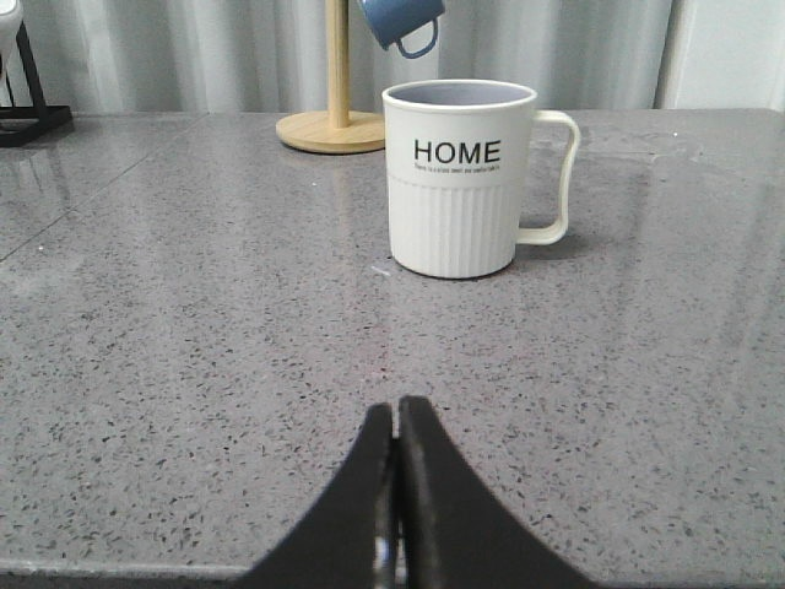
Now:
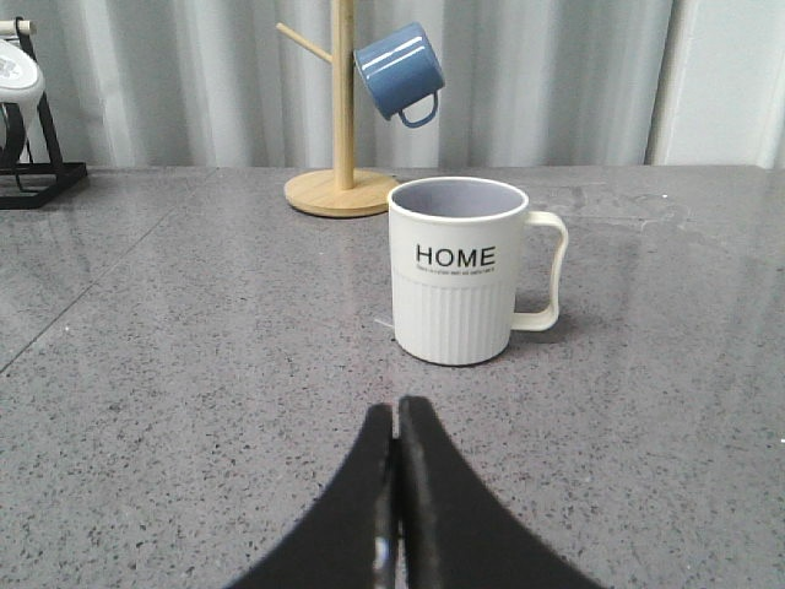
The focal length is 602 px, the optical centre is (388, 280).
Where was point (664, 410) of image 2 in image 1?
[683, 316]
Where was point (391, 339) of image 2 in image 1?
[388, 256]
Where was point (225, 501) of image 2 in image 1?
[203, 401]
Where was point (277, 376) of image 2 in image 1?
[265, 288]
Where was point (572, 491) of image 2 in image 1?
[584, 389]
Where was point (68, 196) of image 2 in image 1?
[50, 137]
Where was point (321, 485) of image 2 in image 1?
[310, 385]
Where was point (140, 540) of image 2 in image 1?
[107, 436]
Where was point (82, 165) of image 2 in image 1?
[66, 108]
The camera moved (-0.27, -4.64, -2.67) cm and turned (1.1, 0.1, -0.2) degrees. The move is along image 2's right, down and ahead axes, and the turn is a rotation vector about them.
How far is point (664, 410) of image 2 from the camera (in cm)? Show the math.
In image 1: (683, 316)
Lens distortion: small
Without the rotation = (683, 316) rotated by (-1.1, -0.1, 0.2) degrees = (682, 329)
Shift in y = 329 - 410 = -81 px
Pixels from centre = 329 - 280 = 49 px
Depth = (focal length * move down - pixels from centre * move ahead) / shift = (602 * (-4.64) - 49 * (-2.67)) / (-81) = (-2793.28 - (-130.83)) / (-81) = -2662.45 / (-81) = 32.9 cm
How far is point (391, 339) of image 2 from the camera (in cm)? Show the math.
In image 1: (388, 256)
Lens distortion: small
Without the rotation = (388, 256) rotated by (-1.1, -0.1, 0.2) degrees = (387, 268)
Shift in y = 268 - 339 = -71 px
Pixels from centre = 268 - 280 = -12 px
Depth = (focal length * move down - pixels from centre * move ahead) / shift = (602 * (-4.64) - (-12) * (-2.67)) / (-71) = (-2793.28 - 32.04) / (-71) = -2825.32 / (-71) = 39.8 cm
